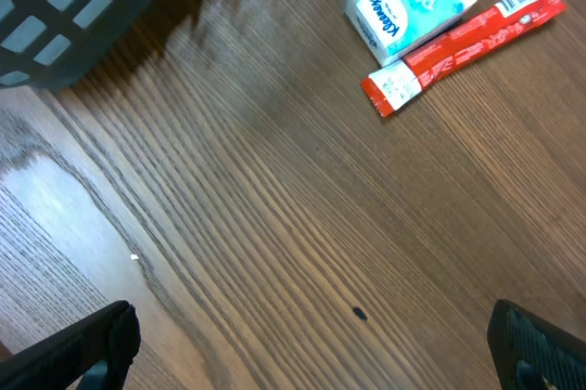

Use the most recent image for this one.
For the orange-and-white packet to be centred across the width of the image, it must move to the left.
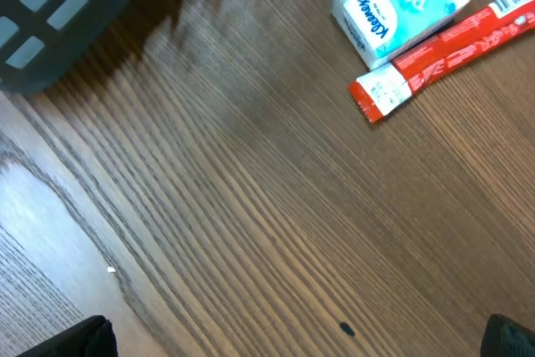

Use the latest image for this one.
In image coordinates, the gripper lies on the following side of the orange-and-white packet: left.
